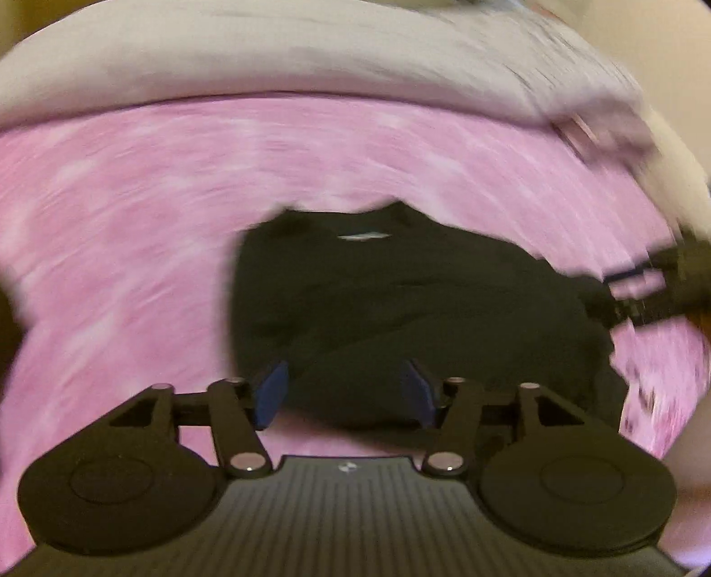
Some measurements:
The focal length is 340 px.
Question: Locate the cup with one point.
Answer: No cup in this image

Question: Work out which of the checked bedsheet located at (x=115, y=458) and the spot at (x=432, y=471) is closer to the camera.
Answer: Not in view

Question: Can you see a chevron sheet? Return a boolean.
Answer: False

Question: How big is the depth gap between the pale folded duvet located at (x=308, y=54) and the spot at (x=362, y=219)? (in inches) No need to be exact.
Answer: Roughly 4 inches

